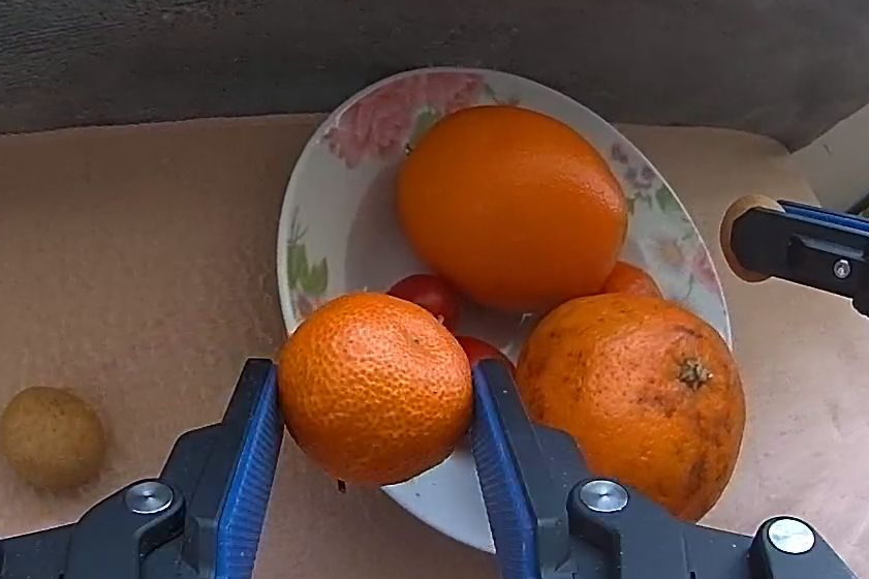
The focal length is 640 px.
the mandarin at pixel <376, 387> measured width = 35 millimetres
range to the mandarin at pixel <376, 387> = 101 millimetres
